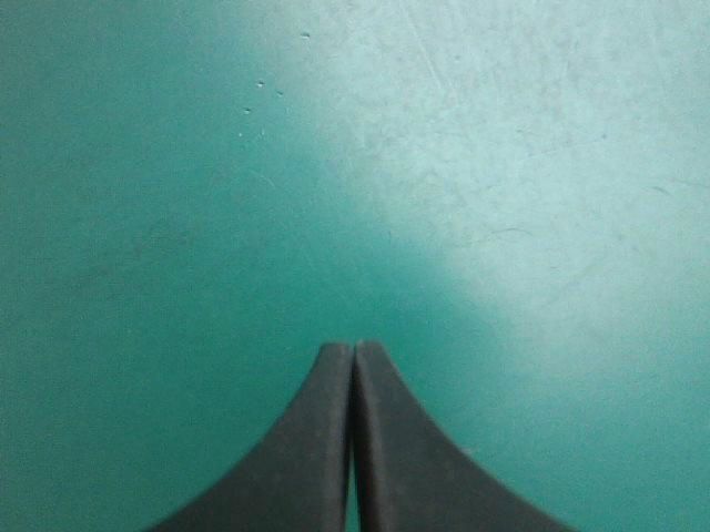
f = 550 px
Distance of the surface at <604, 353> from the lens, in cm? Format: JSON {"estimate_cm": 22.9}
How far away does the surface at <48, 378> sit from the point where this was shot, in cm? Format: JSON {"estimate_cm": 25.9}
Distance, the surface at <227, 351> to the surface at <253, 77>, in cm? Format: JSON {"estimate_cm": 12.6}
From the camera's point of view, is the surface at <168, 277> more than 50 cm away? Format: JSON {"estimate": false}
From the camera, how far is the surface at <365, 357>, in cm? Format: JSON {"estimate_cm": 10.7}
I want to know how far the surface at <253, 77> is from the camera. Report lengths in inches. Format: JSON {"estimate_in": 9.9}
